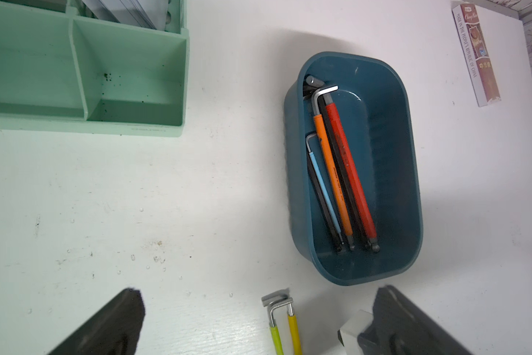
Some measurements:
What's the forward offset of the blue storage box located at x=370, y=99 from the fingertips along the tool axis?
30.0cm
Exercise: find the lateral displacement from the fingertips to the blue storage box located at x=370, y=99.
16.4cm to the right
